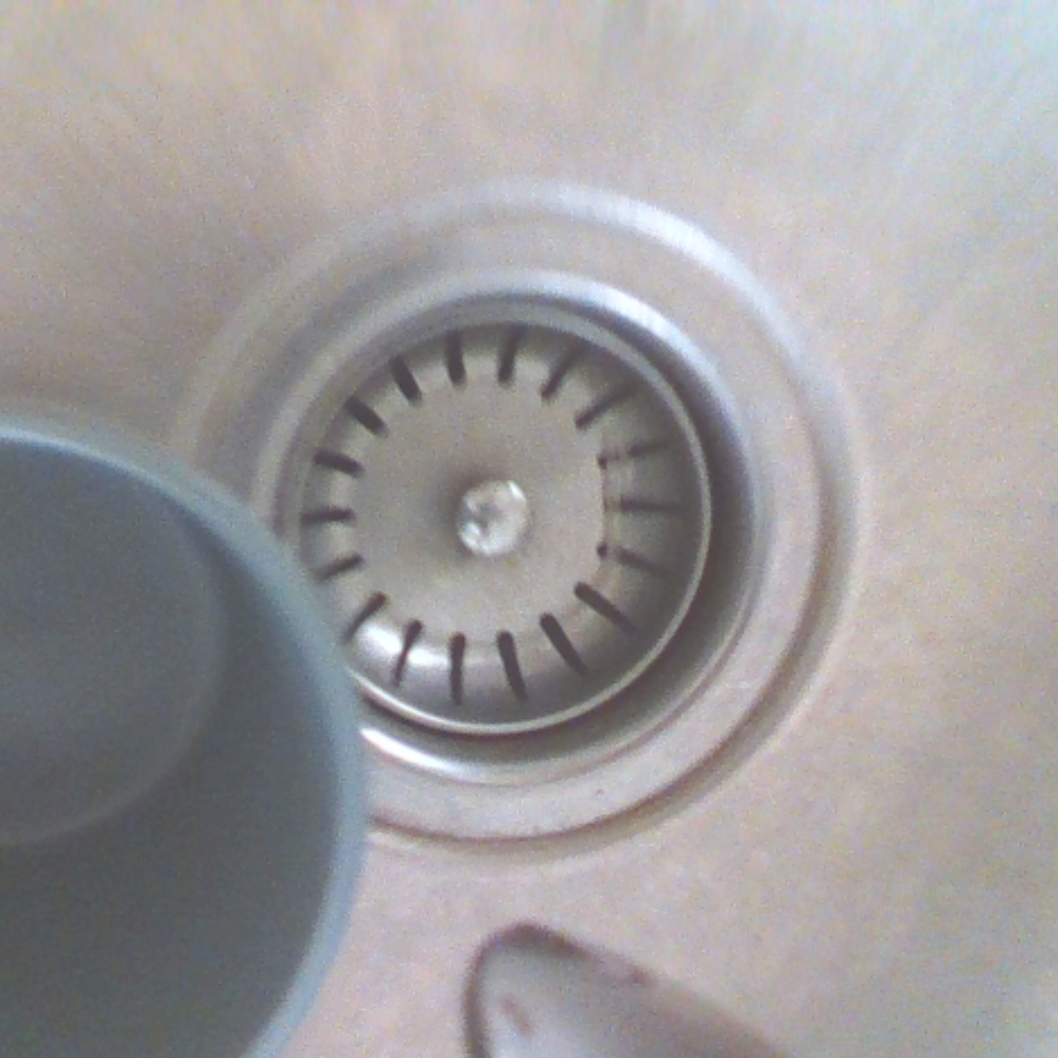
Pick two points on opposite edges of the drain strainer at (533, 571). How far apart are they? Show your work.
Actual size ≈ 7.6 cm
Edges: (418, 340), (599, 703)
Apparent size = √((599 - 418)² + (703 - 340)²) = 406 px
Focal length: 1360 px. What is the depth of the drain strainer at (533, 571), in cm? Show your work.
Distance = focal length · actual size / apparent size = 1360 · 7.6 / 406 = 25.5 cm
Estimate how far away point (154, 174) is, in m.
0.224
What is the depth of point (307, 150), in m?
0.226
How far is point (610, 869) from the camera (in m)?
0.263
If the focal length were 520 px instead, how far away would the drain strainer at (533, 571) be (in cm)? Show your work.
Distance = focal length · actual size / apparent size = 520 · 7.6 / 406 = 9.7 cm
